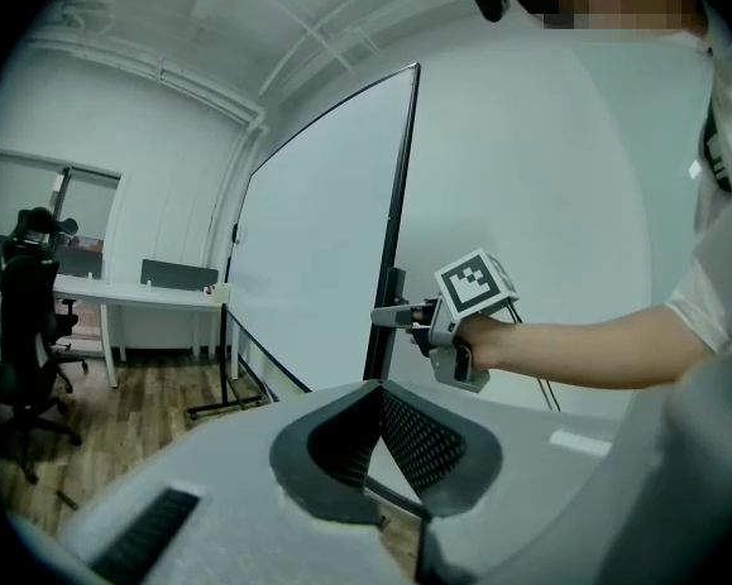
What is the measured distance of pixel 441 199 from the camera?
712mm

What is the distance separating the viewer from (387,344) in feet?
1.00

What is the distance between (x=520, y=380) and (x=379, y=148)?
784mm

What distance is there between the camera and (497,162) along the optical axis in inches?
22.48

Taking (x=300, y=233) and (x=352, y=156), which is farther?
(x=300, y=233)

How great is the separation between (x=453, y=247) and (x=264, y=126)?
2.76m

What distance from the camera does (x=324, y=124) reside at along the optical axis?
53.0 cm

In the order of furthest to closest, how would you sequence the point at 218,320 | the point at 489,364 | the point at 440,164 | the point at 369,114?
the point at 218,320
the point at 440,164
the point at 369,114
the point at 489,364

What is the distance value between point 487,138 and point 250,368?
2.49 metres

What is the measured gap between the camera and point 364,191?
36.4 centimetres

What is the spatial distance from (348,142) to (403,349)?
74.7 cm

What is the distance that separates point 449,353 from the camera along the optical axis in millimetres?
210

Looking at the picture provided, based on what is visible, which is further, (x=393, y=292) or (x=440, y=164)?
(x=440, y=164)

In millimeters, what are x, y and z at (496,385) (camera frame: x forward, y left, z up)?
(529, -439, -324)

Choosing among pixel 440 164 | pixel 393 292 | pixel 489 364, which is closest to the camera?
pixel 489 364

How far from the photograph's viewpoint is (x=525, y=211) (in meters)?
0.51

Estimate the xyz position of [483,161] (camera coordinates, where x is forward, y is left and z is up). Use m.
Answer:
(0.606, -0.475, 0.545)

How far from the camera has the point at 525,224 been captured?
51.1 cm

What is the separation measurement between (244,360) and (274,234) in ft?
5.96

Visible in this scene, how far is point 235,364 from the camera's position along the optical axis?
1.57m

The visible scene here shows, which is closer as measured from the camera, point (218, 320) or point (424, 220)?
point (424, 220)

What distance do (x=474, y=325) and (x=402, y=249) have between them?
0.65m

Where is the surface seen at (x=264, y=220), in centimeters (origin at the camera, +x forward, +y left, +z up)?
(72.0, 42.1, 29.6)
